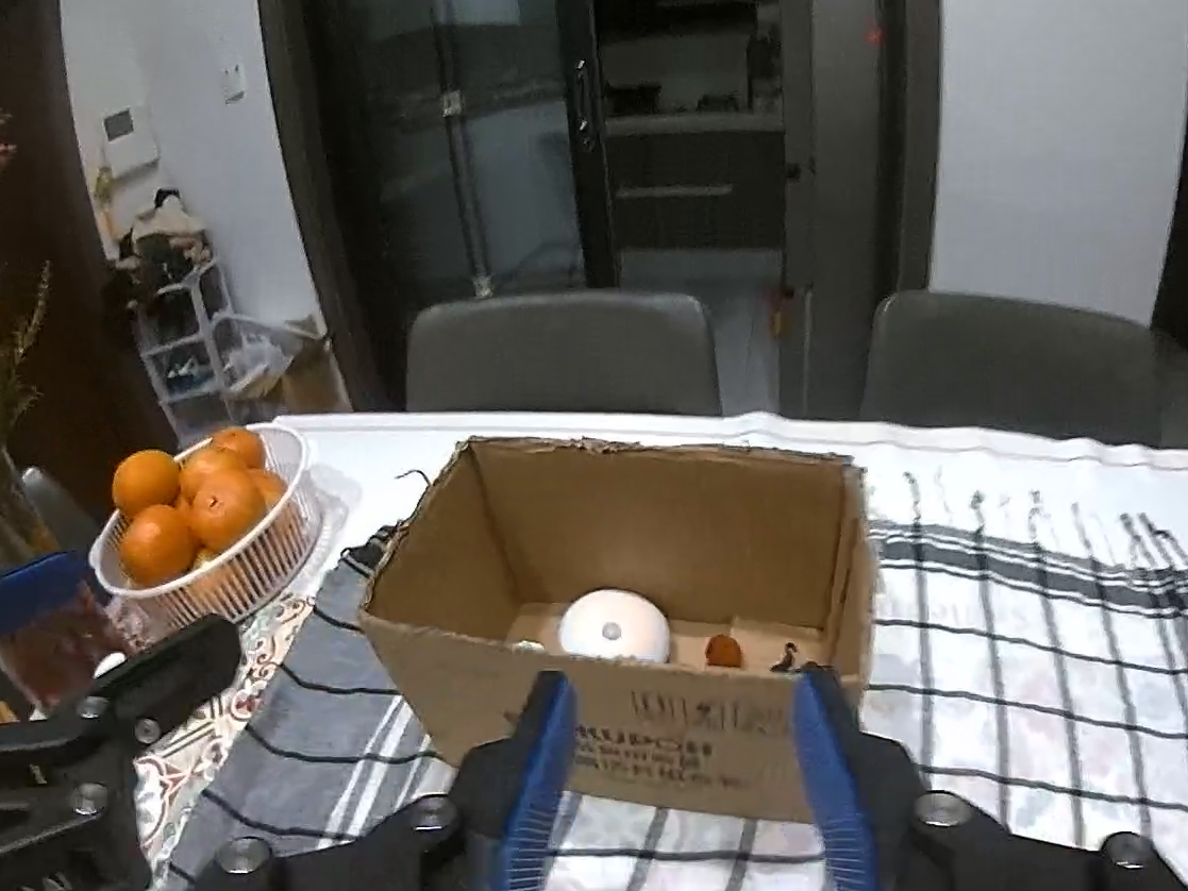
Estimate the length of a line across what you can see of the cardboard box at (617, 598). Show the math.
Physical size ≈ 19.5 cm
Endpoints: (601, 794), (630, 445)
Size in the image = √((630 − 601)² + (794 − 445)²) = 350 px
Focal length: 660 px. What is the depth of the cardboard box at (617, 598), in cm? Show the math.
Depth = focal length × physical size / size in the image = 660 × 19.5 / 350 = 36.8 cm
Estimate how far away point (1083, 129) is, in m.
0.998
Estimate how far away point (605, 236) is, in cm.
144.2
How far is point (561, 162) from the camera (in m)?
1.351
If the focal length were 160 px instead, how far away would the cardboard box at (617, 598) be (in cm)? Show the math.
Depth = focal length × physical size / size in the image = 160 × 19.5 / 350 = 8.9 cm
